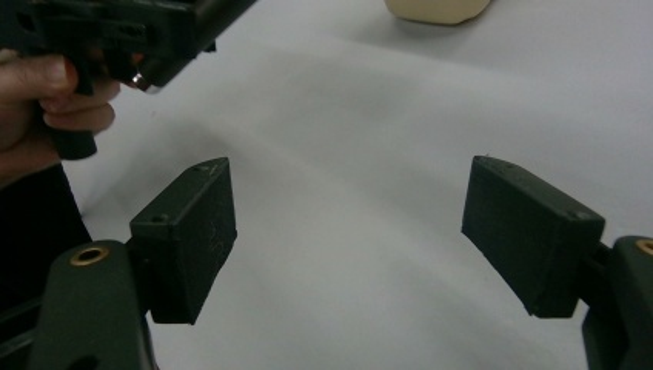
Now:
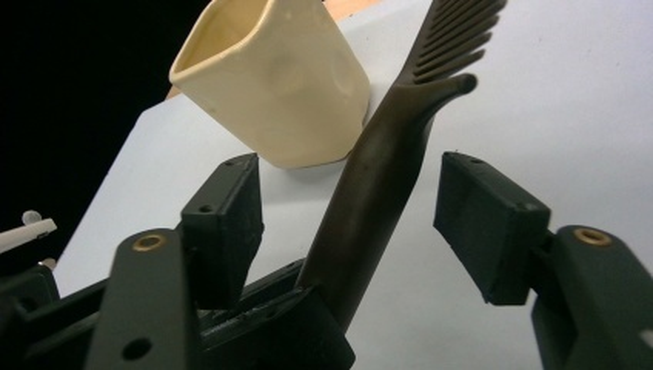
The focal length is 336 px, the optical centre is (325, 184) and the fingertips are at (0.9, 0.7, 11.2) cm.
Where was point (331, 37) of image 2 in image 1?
out of view
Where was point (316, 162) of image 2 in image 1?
[429, 20]
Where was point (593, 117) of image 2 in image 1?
out of view
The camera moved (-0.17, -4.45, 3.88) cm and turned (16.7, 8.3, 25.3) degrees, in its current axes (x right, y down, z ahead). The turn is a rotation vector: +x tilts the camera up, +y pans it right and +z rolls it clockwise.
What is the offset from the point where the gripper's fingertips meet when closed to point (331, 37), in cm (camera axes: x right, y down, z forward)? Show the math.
Match in image 1: out of view, so can't triangulate
Depth by eye ≈ 21.2 cm
Right of the camera = (x - centre x) · depth / focal length = (331 - 325) · 21.2 / 336 = 0.4 cm
Down from the camera = (y - centre y) · depth / focal length = (37 - 184) · 21.2 / 336 = -9.3 cm
From the fingertips = (right, down, depth) - fingertips = (0.4, -9.3, 21.2) - (0.9, 0.7, 11.2) = (-0.5, -10.0, 10.0) cm
Between the fingers? no
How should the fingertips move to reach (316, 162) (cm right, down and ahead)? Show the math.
Match in image 1: (429, 20)
Lens distortion: small
With the camera's turn undone = (429, 20) rotated by (-16.7, -8.3, -25.3) degrees = (321, 114)
Disparity in y = 114 - 162 = -48 px
Pixels from centre = 114 - 184 = -70 px
Depth = (focal length · move down - pixels from centre · move ahead) / disparity = (336 · (-4.45) - (-70) · 3.88) / (-48) = (-1495.2 - (-271.6)) / (-48) = -1223.6 / (-48) = 25.5 cm
Right of the camera = (x - centre x) · depth / focal length = (316 - 325) · 25.5 / 336 = -0.7 cm
Down from the camera = (y - centre y) · depth / focal length = (162 - 184) · 25.5 / 336 = -1.7 cm
From the fingertips = (right, down, depth) - fingertips = (-0.7, -1.7, 25.5) - (0.9, 0.7, 11.2) = (-1.6, -2.4, 14.3) cm
Between the fingers? no
